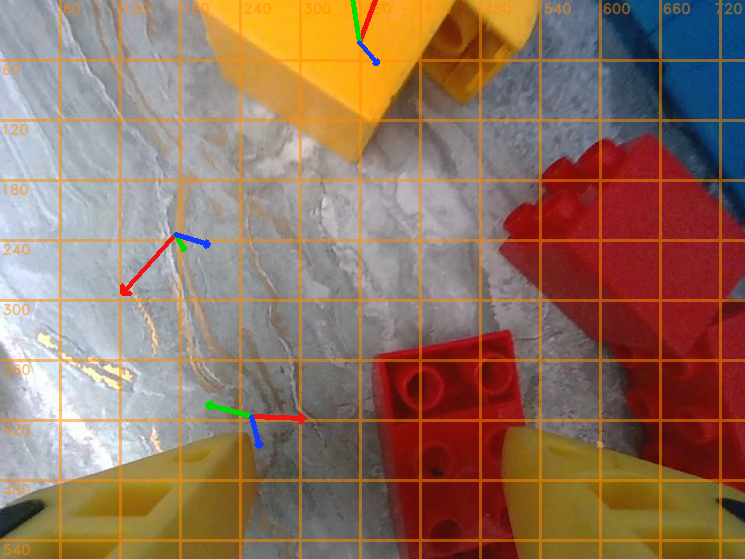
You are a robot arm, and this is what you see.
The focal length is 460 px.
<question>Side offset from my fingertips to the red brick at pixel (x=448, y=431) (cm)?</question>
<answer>1.5 cm to the right</answer>
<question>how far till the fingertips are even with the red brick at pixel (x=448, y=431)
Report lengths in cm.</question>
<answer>0.7 cm</answer>
